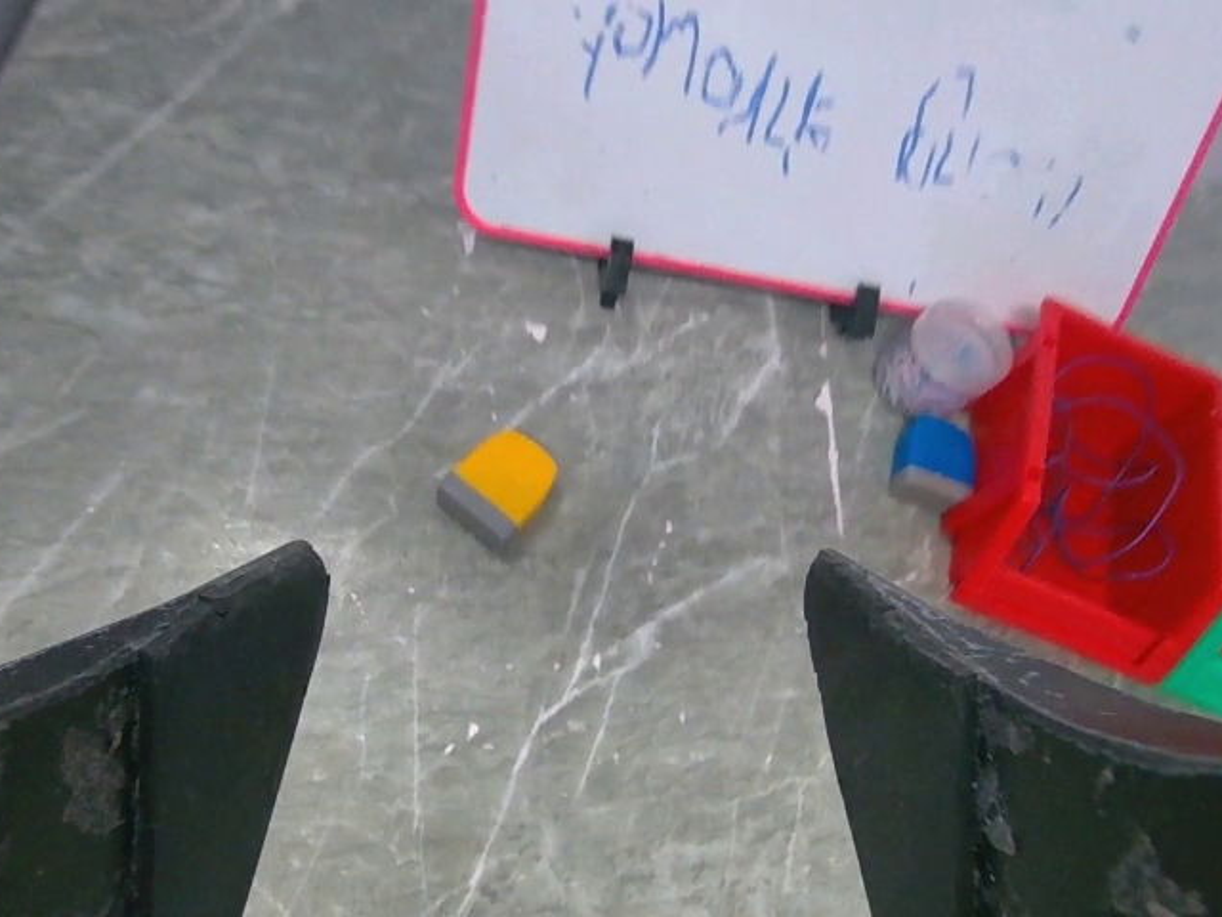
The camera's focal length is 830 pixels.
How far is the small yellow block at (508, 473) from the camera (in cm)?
41.9
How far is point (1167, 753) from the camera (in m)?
0.059
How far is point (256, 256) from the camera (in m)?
0.454
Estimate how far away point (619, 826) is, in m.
0.371
